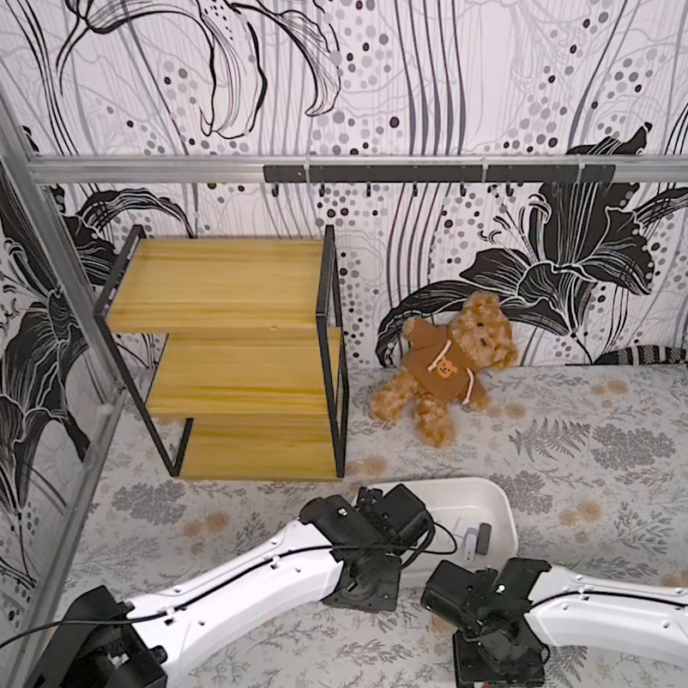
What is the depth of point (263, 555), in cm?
53.1
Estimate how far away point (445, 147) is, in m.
0.938
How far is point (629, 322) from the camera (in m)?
1.202
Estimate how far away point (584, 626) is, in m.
0.562
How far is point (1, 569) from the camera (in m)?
0.914
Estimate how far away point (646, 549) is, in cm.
98.8
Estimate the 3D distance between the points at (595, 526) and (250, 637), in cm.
56.3
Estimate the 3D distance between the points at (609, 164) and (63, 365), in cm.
96.1
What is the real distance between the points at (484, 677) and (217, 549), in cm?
46.6
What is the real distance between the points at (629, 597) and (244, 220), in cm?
81.7
